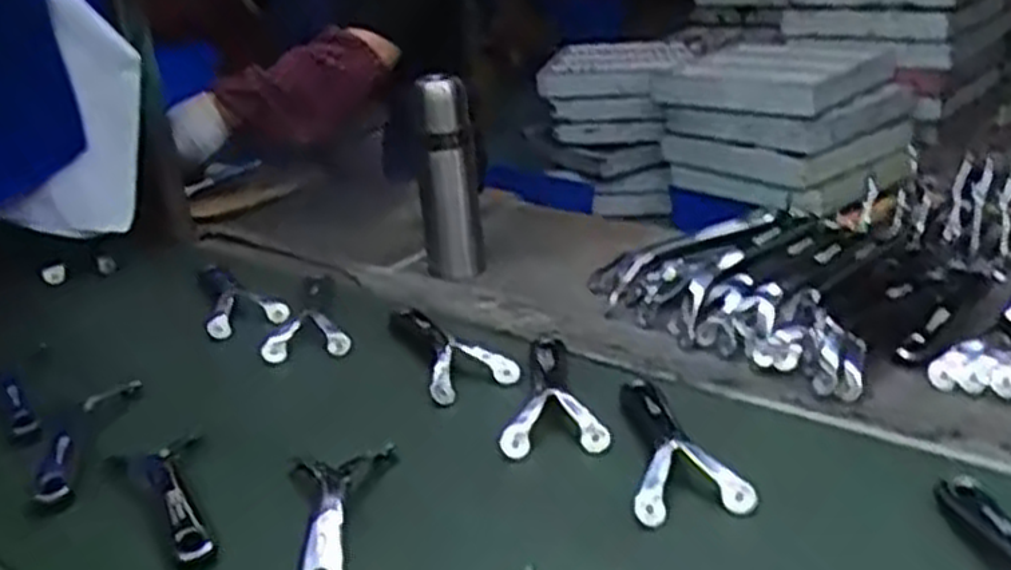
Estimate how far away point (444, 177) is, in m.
1.11
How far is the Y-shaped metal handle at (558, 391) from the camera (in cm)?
90.7
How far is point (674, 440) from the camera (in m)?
0.80
